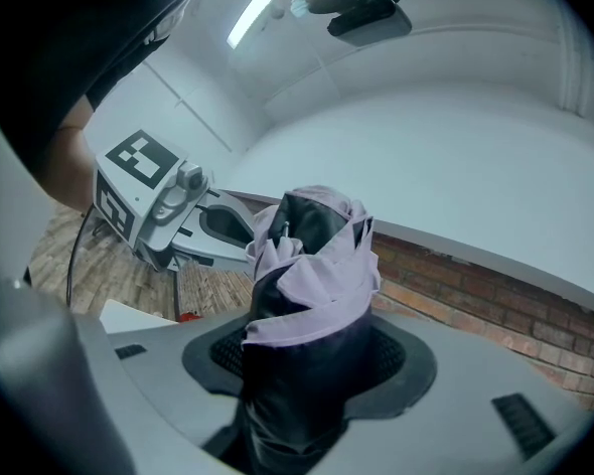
Q: What's the depth of the spot at pixel (211, 152) in this frame?
A: 7 ft
Q: Pick the nearer of the spot at pixel (167, 203) and the spot at pixel (210, 109).
A: the spot at pixel (167, 203)
Q: distance from camera to the spot at pixel (219, 158)?
A: 7 ft
